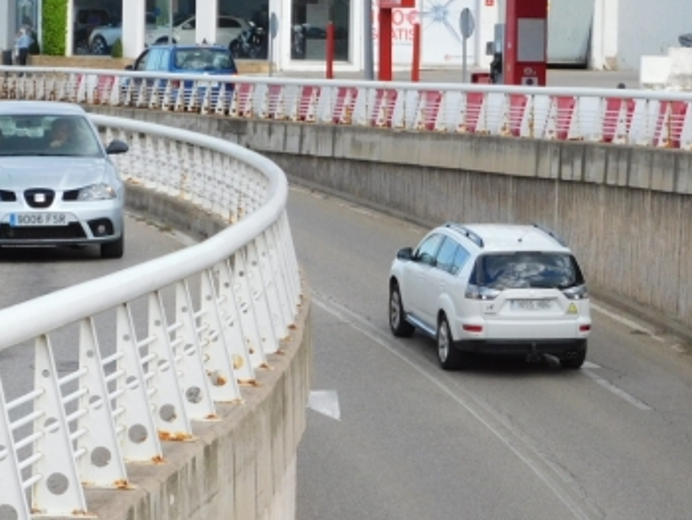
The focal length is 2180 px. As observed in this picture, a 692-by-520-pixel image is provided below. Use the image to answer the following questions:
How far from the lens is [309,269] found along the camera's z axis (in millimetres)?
31845

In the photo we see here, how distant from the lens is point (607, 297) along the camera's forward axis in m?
31.8

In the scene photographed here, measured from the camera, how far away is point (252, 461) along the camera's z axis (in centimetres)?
968

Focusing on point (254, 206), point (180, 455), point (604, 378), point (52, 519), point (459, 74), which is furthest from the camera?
point (459, 74)

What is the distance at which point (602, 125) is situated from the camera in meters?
32.5

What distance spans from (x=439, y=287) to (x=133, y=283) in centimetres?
1845

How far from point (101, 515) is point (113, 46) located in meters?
66.1

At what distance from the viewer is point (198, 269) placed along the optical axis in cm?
946

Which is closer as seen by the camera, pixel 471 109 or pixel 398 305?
pixel 398 305

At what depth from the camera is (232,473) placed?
361 inches

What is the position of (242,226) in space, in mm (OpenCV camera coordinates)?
(-552, -179, 11708)

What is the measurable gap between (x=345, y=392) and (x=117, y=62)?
45.8 metres

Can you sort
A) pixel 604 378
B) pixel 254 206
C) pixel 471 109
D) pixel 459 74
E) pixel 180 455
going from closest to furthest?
pixel 180 455 → pixel 254 206 → pixel 604 378 → pixel 471 109 → pixel 459 74

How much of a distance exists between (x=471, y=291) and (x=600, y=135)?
7.45m

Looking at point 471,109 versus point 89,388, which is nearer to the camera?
point 89,388

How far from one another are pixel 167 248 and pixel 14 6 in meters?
53.8

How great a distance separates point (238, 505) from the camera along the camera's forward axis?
9280mm

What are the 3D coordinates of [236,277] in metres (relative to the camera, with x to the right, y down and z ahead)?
(-0.54, 0.09, 10.91)

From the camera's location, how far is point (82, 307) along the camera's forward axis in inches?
282

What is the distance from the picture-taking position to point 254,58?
72.6m

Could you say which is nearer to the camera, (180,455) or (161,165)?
(180,455)

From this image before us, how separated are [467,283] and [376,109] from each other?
1388 centimetres

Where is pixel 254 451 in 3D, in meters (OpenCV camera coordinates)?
(-0.41, 0.85, 9.74)
